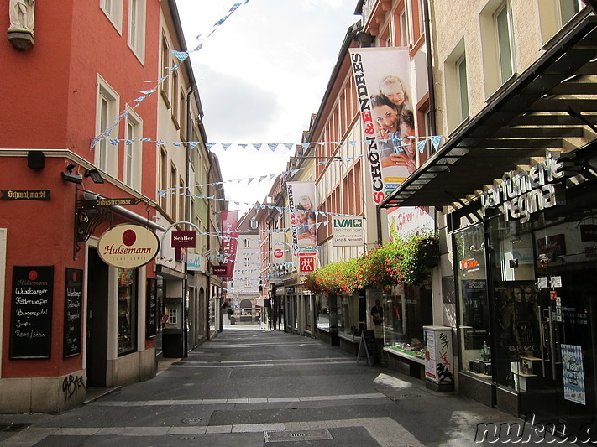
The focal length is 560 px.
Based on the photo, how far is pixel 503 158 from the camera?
817 centimetres

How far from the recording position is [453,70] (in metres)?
12.1

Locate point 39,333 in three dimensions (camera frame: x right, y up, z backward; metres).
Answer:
(-4.19, -1.78, -9.00)

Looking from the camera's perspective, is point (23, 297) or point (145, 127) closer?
point (23, 297)

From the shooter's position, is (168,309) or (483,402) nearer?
(483,402)

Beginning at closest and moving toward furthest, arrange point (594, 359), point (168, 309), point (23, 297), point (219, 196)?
point (594, 359), point (23, 297), point (168, 309), point (219, 196)

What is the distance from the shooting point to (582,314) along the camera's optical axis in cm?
717

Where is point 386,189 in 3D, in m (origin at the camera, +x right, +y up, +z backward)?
(2.19, 0.86, -13.92)

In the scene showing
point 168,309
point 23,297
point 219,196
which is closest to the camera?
point 23,297

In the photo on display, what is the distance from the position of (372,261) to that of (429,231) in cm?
267

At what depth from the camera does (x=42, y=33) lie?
31.8ft

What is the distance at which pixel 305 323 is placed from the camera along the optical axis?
36.4 meters

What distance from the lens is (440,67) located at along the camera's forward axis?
12.3 m

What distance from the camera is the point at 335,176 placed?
26622mm

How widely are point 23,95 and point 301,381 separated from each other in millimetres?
8383

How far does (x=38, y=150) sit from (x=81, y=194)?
40.0 inches

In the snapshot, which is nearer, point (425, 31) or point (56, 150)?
point (56, 150)

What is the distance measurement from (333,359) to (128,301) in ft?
27.4

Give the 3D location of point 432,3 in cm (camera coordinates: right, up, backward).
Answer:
(306, 504, -1283)

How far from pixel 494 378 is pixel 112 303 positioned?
781cm

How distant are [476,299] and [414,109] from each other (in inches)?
225

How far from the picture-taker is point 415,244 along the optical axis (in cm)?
1237

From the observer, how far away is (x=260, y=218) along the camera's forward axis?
7568 cm
